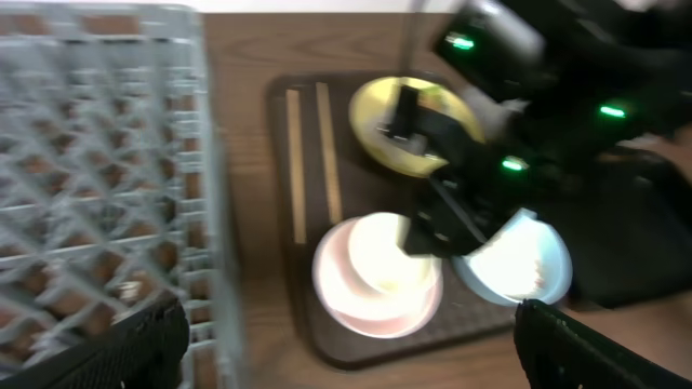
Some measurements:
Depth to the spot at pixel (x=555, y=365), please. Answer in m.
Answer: Its depth is about 0.074 meters.
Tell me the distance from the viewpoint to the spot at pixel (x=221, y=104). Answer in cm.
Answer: I'd estimate 48.5 centimeters.
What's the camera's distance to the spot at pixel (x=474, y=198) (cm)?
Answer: About 24.4 centimeters from the camera.
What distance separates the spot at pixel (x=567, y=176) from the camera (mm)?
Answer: The camera is 207 millimeters from the spot at pixel (x=567, y=176).
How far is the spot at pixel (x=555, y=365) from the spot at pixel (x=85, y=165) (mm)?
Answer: I get 390 millimeters.
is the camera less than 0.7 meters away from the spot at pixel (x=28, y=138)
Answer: Yes.
